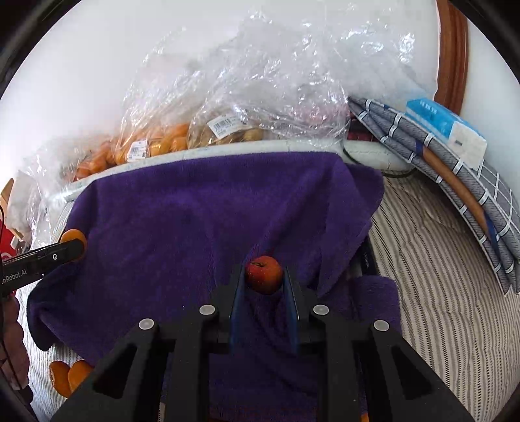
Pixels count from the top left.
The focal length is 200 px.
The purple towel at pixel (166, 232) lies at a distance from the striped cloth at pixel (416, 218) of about 25 cm.
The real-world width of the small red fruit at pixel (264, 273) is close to 2 cm.
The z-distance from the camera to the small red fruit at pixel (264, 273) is 11 cm.
